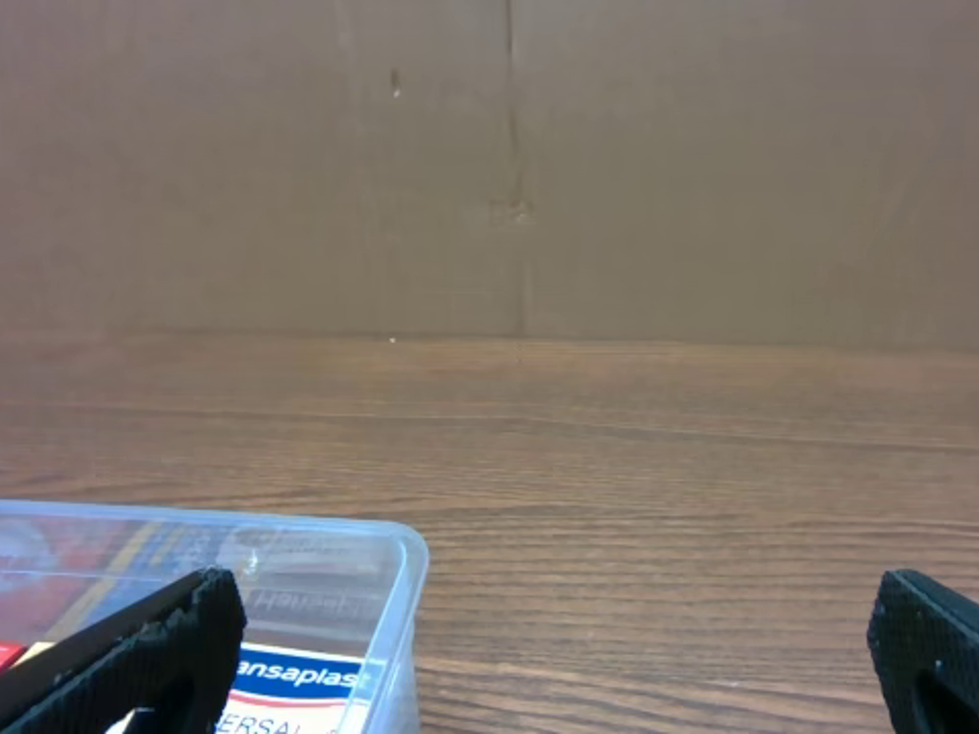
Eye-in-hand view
Along the approach axis only, how far from the fingertips to the container at [19, 569]?
Answer:
13.7 centimetres
Is the container at [19, 569] right of the gripper or left of it?
Answer:
left
